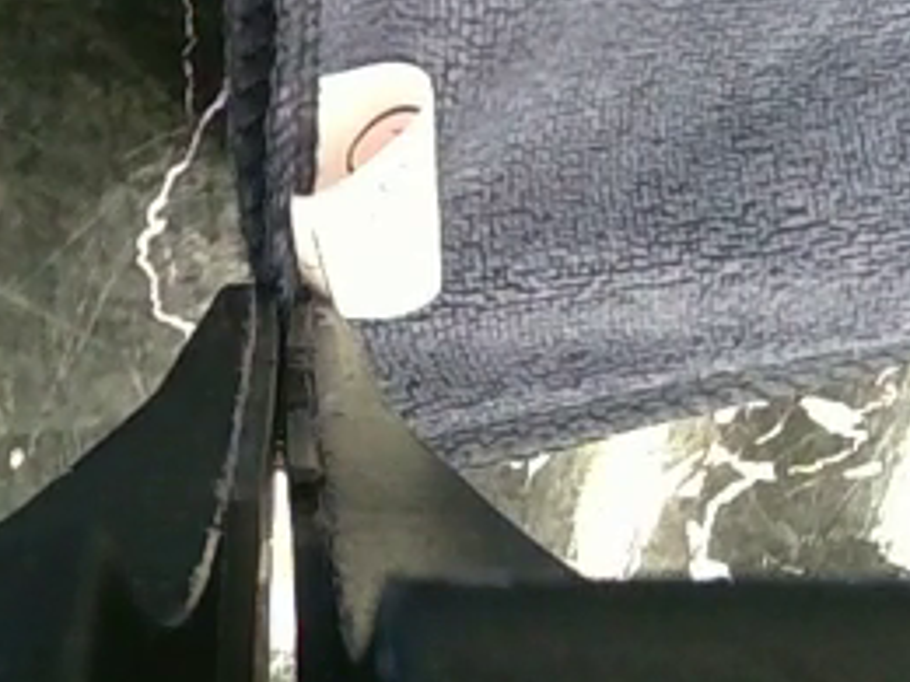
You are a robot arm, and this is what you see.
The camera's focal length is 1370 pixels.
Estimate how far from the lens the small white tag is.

151 millimetres

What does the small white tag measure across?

16 millimetres

